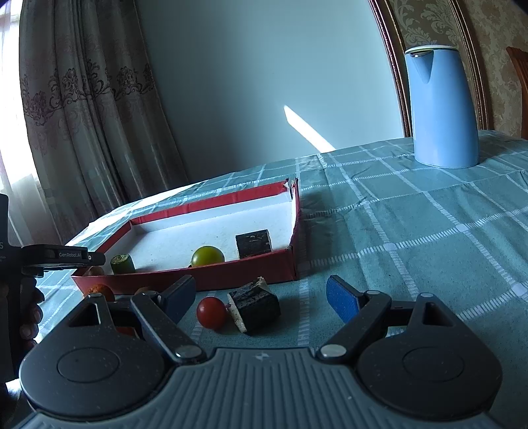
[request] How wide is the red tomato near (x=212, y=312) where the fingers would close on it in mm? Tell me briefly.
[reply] Looks like 26mm.
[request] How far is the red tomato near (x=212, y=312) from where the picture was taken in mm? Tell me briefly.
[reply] Roughly 179mm from the viewpoint.
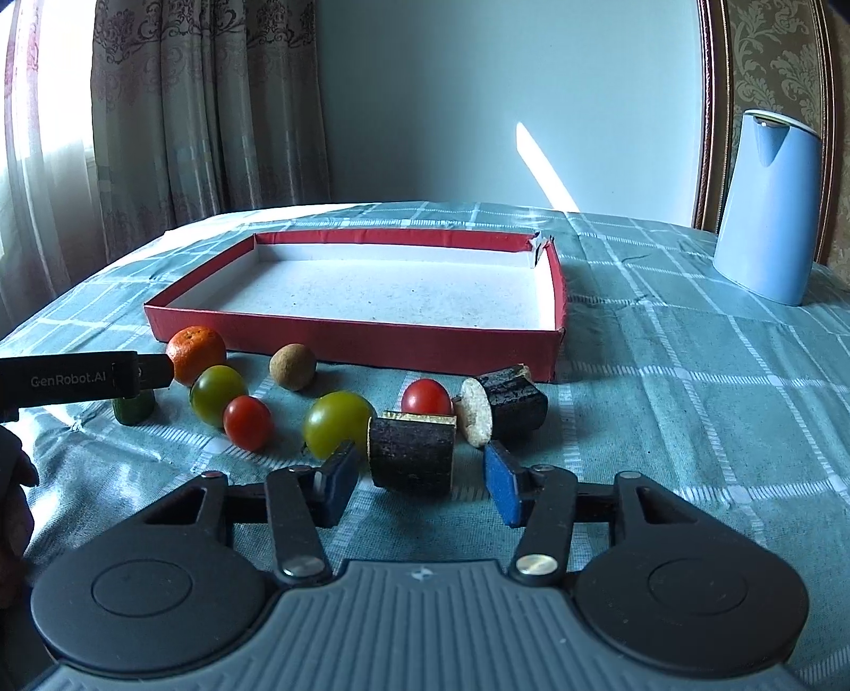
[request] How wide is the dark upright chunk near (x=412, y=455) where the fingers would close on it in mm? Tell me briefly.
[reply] Looks like 33mm.
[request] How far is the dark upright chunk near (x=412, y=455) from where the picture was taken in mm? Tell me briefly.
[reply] Roughly 148mm from the viewpoint.
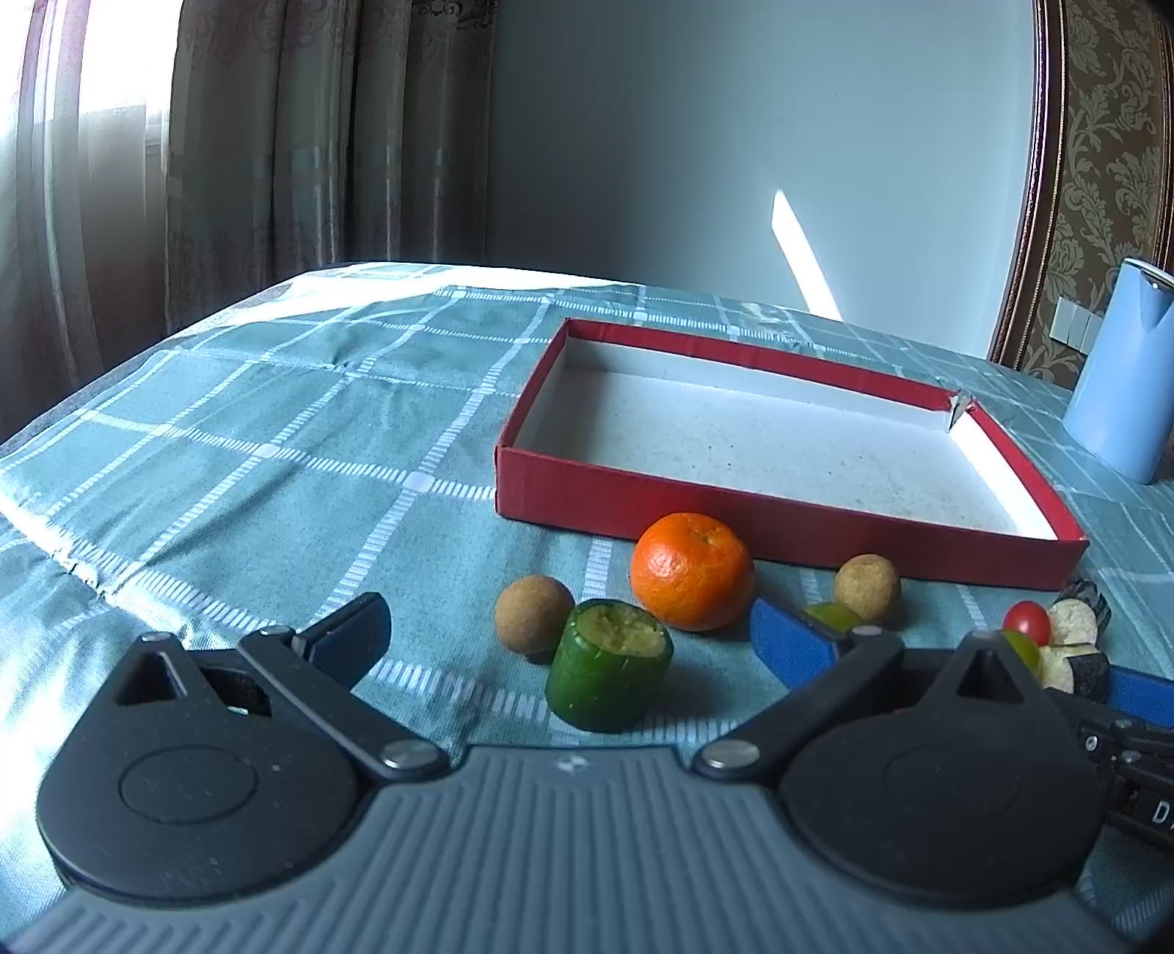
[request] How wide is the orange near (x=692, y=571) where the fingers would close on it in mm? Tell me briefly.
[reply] Looks like 41mm.
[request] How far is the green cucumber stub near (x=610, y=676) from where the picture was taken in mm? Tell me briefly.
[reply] Roughly 137mm from the viewpoint.
